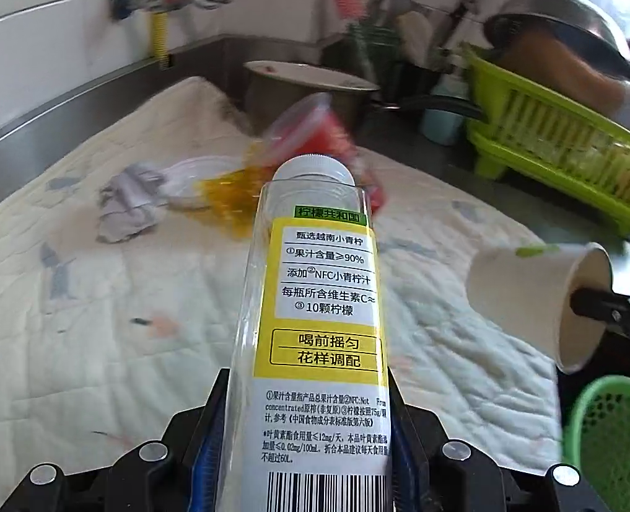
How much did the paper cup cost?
Can't tell from the photo.
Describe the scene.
A gripper holds a clear plastic bottle with a yellow and white label over a counter covered by a pale quilted cloth. Crumpled paper, colorful packaging and a pot with a handle sit behind it. On the right are a tilted paper cup held by a black gripper and a green rack with metal bowls.
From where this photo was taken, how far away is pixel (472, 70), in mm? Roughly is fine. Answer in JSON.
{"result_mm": 511}
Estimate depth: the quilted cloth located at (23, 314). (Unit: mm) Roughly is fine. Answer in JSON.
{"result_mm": 241}
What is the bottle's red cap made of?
The cap is white, not red; it looks like plastic.
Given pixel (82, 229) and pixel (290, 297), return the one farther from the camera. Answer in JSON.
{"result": "pixel (82, 229)"}
